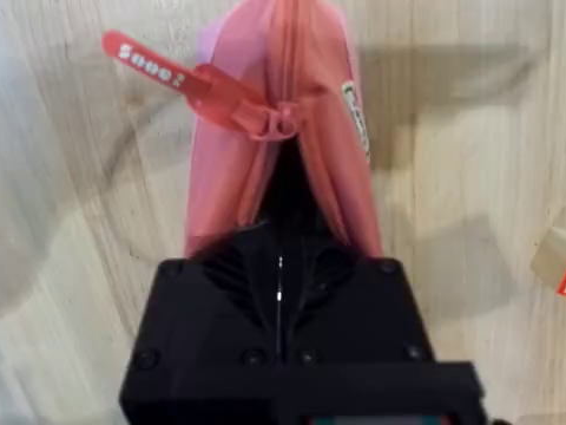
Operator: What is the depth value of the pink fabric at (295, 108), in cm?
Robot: 16.5 centimetres
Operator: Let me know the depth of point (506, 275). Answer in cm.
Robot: 27.1 centimetres
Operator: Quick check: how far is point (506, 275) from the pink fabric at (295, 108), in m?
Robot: 0.189 metres
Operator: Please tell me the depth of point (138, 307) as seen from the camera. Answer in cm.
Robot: 28.6 centimetres
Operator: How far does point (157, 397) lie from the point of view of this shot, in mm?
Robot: 122 millimetres
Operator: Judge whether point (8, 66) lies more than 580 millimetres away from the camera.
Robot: No
